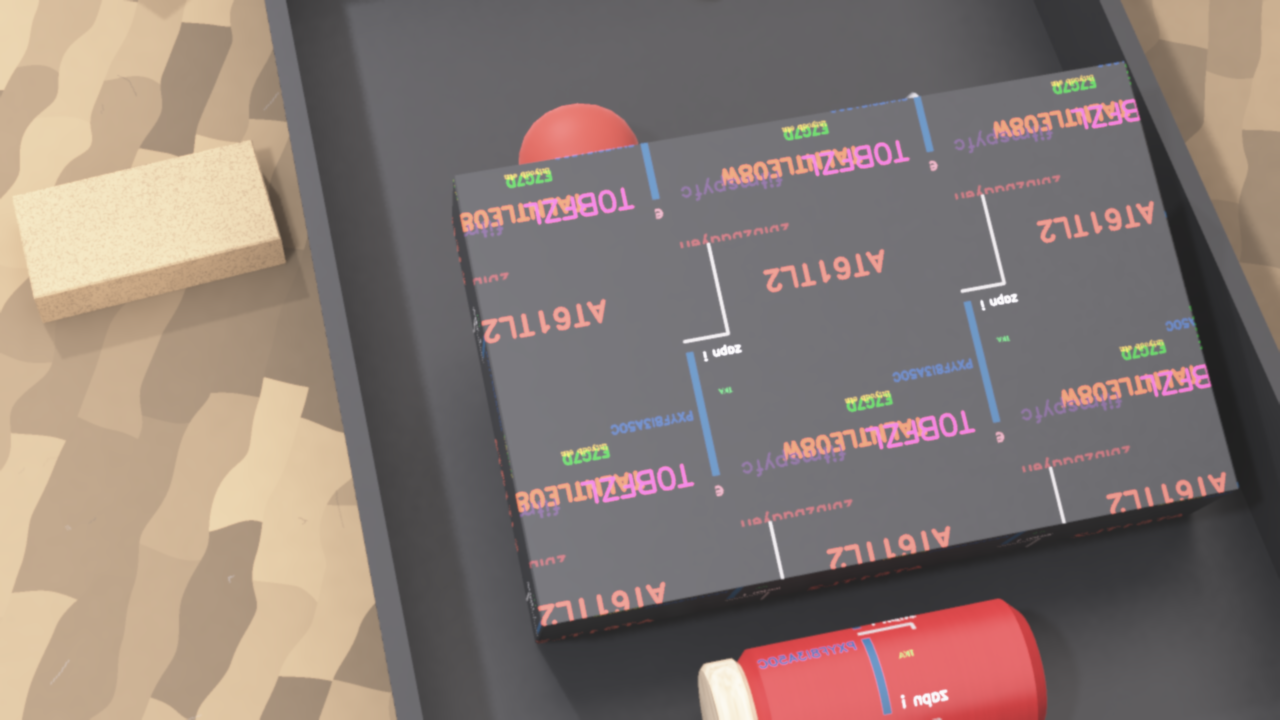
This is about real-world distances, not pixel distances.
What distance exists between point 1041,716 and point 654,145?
0.288 meters

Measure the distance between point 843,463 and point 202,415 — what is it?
303 mm

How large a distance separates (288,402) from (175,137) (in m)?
0.170

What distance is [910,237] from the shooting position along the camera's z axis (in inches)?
39.14

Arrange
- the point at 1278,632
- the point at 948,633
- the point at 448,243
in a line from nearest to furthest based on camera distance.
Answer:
the point at 948,633, the point at 1278,632, the point at 448,243

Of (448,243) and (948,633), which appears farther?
(448,243)

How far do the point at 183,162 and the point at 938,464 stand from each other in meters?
0.401

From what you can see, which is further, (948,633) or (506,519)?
(506,519)

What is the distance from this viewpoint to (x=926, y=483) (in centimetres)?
96.9

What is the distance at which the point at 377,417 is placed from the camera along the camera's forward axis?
3.495 ft

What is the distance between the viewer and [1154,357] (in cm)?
99.1

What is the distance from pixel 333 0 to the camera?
47.42 inches

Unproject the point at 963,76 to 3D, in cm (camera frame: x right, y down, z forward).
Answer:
(16.4, -14.4, 118.1)

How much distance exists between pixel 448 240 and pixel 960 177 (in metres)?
0.260

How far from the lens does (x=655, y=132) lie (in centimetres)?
115.9

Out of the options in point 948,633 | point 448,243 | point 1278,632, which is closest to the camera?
point 948,633

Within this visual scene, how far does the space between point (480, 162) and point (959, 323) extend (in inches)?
11.01

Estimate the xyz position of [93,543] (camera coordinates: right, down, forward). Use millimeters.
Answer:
(-242, 81, 1031)

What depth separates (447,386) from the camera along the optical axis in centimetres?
107.5

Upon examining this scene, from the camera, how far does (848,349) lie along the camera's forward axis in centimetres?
98.0

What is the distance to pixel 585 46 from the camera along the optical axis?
3.902 feet

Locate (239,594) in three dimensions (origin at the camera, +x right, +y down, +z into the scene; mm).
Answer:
(-175, 103, 1018)
